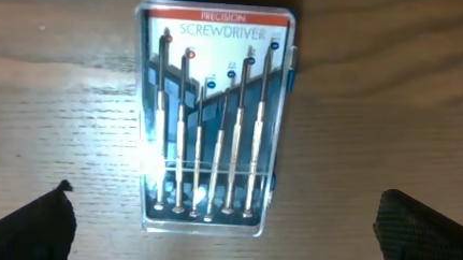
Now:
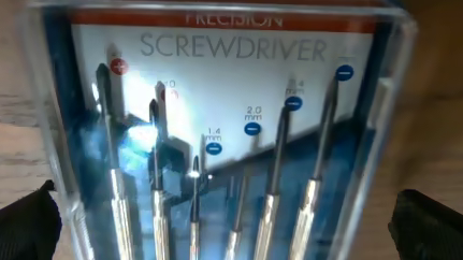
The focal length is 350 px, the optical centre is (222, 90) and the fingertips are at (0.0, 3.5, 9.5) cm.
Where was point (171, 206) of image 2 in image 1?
[188, 114]
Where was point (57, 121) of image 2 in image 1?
[139, 67]
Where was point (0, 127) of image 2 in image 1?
[102, 71]
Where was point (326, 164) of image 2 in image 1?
[266, 94]
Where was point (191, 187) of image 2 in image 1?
[199, 105]
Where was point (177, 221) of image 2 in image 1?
[190, 125]
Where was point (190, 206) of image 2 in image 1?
[198, 115]
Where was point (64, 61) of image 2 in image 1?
[145, 36]
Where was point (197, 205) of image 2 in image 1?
[201, 116]
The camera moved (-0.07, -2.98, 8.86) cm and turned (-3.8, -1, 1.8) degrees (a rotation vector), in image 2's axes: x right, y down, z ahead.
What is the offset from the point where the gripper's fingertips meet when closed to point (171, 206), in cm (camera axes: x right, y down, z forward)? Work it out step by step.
Match in image 1: (188, 114)
Lens distortion: small
Without the rotation = (188, 114) rotated by (3.8, 1, -1.8) degrees = (195, 92)
Shift in y = 92 - 206 = -114 px
Pixels from centre = 92 - 90 = 2 px
Depth = (focal length * move down - pixels from centre * move ahead) / shift = (350 * (-2.98) - 2 * 8.86) / (-114) = (-1043 - 17.72) / (-114) = -1060.72 / (-114) = 9.3 cm
Right of the camera = (x - centre x) * depth / focal length = (171 - 222) * 9.3 / 350 = -1.4 cm
Down from the camera = (y - centre y) * depth / focal length = (206 - 90) * 9.3 / 350 = 3.1 cm
Offset = (right, down, depth) - fingertips = (-1.4, 3.1, 9.3) - (0.0, 3.5, 9.5) = (-1.4, -0.4, -0.2) cm
Is that point where the fingertips would close? yes
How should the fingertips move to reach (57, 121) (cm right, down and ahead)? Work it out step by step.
Match in image 1: (139, 67)
Lens distortion: small
Without the rotation = (139, 67) rotated by (3.8, 1, -1.8) degrees = (144, 46)
Shift in x = 144 - 57 = 87 px
Pixels from centre = 144 - 222 = -78 px
Depth = (focal length * move right - pixels from centre * move ahead) / shift = (350 * (-0.07) - (-78) * 8.86) / 87 = (-24.5 - (-691.08)) / 87 = 666.58 / 87 = 7.7 cm
Right of the camera = (x - centre x) * depth / focal length = (57 - 222) * 7.7 / 350 = -3.6 cm
Down from the camera = (y - centre y) * depth / focal length = (121 - 90) * 7.7 / 350 = 0.7 cm
Offset = (right, down, depth) - fingertips = (-3.6, 0.7, 7.7) - (0.0, 3.5, 9.5) = (-3.6, -2.8, -1.8) cm
Is that point where the fingertips would close? no
